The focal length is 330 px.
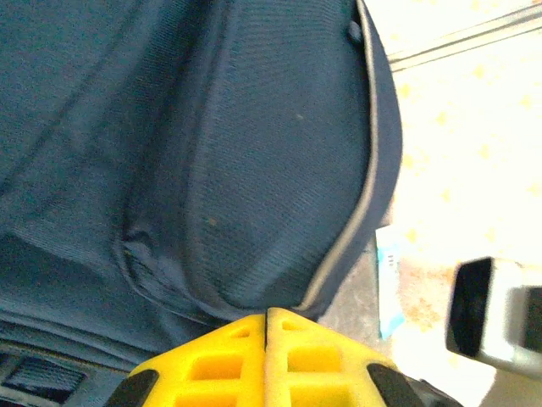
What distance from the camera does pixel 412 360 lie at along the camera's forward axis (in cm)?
59.6

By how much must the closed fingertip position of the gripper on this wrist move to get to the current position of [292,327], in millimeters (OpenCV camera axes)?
(5, -5, -13)

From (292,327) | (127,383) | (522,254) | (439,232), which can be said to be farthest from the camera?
(439,232)

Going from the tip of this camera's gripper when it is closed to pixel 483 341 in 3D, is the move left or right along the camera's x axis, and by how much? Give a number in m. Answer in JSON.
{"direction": "right", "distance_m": 0.088}

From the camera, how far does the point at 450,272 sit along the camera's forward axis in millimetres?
572

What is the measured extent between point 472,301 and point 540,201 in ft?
1.571

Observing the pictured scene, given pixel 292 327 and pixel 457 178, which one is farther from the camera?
pixel 457 178

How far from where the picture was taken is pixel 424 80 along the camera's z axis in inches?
24.97

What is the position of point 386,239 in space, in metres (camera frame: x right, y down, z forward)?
(0.192, 0.056, 0.532)

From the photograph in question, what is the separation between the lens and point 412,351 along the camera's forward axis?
59.7 cm

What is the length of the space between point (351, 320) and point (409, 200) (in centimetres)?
29.7

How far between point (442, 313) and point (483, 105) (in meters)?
0.363

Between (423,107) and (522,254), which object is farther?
(423,107)

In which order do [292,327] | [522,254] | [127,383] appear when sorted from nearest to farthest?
[127,383]
[292,327]
[522,254]

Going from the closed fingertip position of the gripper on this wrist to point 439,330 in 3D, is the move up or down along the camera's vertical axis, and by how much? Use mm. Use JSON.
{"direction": "down", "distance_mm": 183}

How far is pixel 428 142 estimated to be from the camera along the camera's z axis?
619 mm

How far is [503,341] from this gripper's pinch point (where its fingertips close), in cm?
9.7

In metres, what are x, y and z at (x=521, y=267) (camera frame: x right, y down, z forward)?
(0.099, 0.025, 0.129)

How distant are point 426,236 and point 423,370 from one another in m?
0.237

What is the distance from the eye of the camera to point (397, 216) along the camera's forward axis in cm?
64.5

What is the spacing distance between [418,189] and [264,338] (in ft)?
2.043

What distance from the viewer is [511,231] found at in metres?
0.520

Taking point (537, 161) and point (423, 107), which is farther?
point (423, 107)

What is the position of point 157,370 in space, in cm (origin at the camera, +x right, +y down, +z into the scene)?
(-2.1, 3.1, 6.2)

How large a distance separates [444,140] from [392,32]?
21.4cm

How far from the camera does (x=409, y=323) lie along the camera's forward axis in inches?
23.90

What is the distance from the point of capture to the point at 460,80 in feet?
1.940
